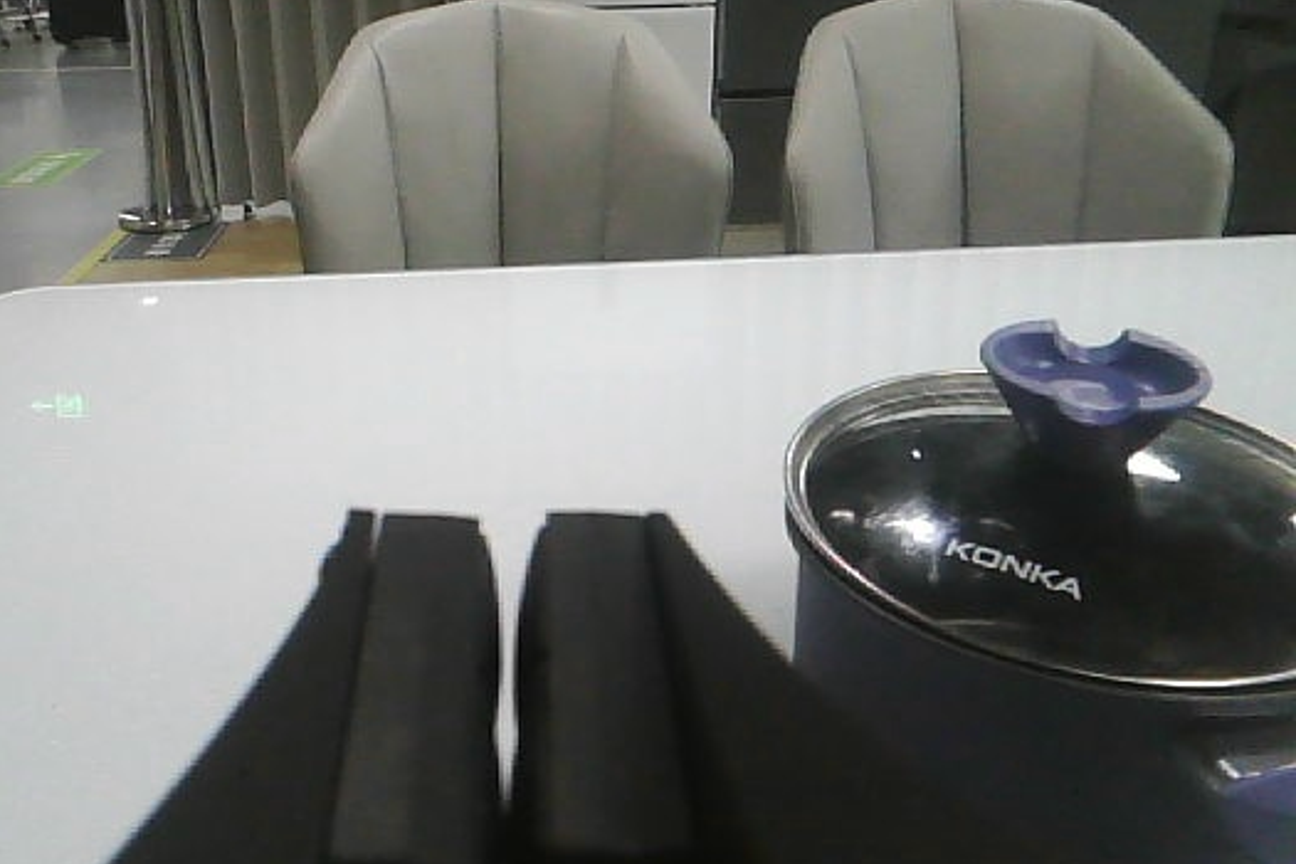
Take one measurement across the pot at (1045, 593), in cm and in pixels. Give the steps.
Real size ~ 14.4 cm
Edge pixels: (1041, 322), (1041, 833)
Size in the image = 833 - 322 = 511 px
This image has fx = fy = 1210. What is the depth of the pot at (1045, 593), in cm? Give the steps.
Distance = focal length * real size / size in the image = 1210 * 14.4 / 511 = 34.1 cm
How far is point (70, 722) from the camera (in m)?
0.428
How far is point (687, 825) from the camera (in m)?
0.079
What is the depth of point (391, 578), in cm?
10.1
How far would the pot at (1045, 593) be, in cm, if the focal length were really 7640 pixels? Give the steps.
Distance = focal length * real size / size in the image = 7640 * 14.4 / 511 = 215.3 cm
